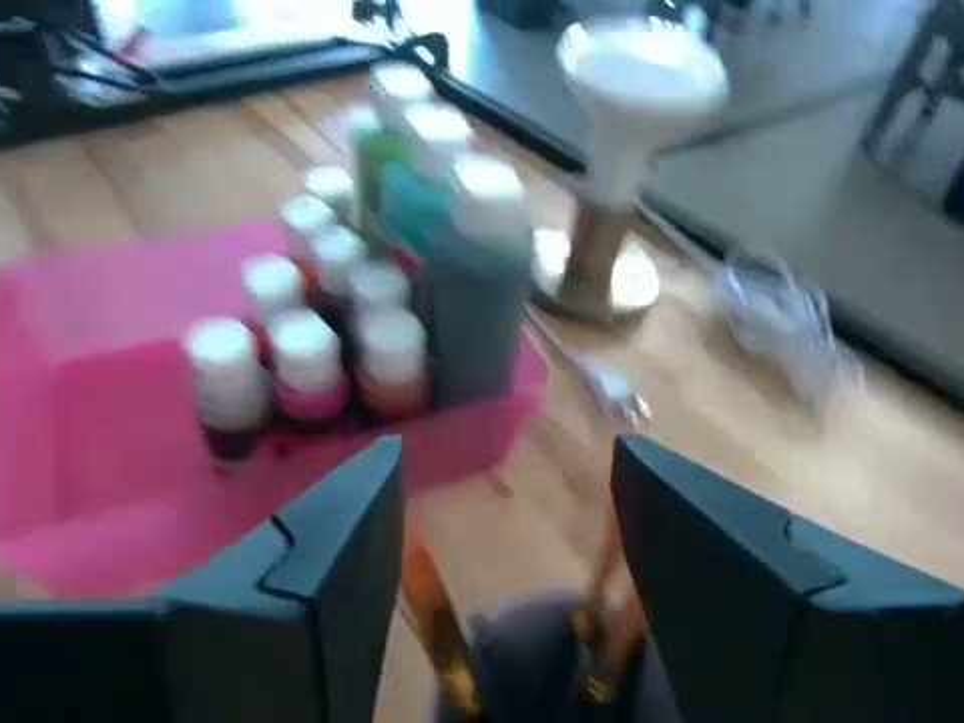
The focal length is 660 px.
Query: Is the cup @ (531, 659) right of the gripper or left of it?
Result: Relative to my fingers, the cup @ (531, 659) is on my right.
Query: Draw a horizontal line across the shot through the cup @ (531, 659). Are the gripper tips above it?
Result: Yes.
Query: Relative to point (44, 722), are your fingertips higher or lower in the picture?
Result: The fingertips are higher in the picture.
